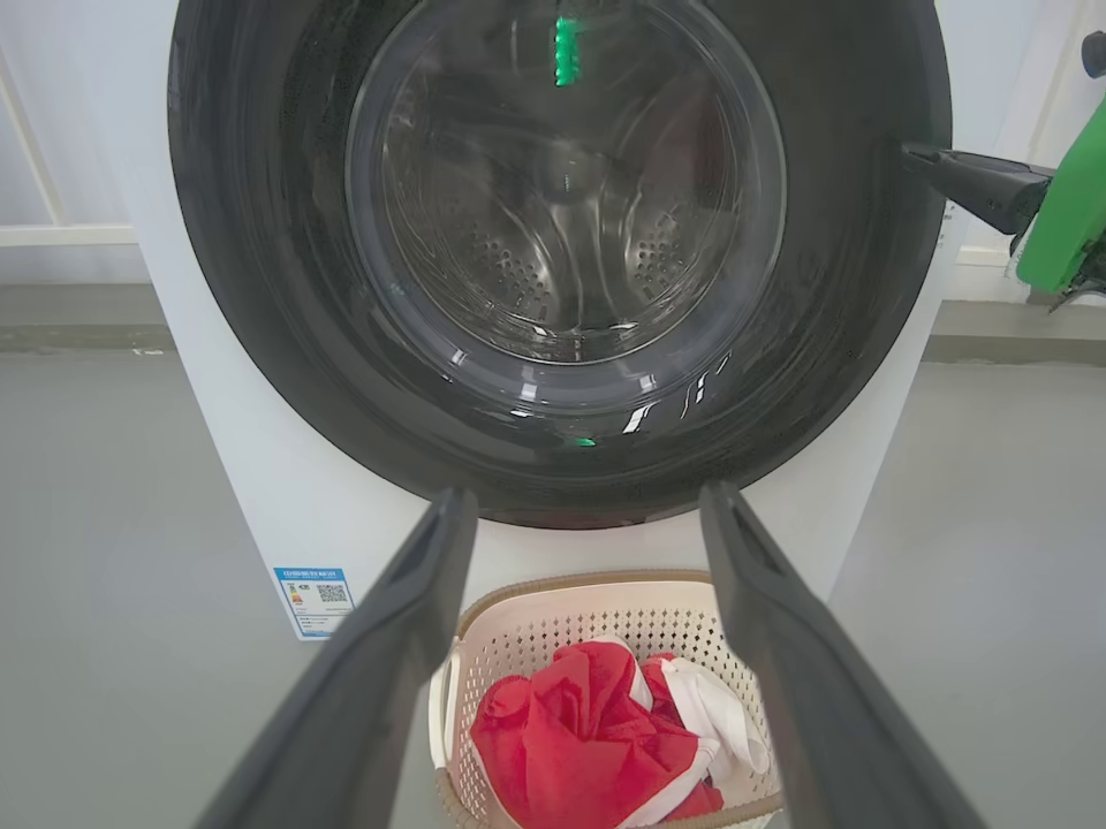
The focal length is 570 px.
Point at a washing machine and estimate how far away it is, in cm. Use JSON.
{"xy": [538, 226], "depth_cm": 42.5}
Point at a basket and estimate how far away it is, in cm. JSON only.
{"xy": [645, 606], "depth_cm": 55.7}
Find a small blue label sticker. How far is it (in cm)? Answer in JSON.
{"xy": [317, 594], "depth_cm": 56.9}
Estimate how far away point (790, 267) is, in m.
0.380
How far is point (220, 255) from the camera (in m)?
0.345
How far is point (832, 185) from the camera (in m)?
0.345
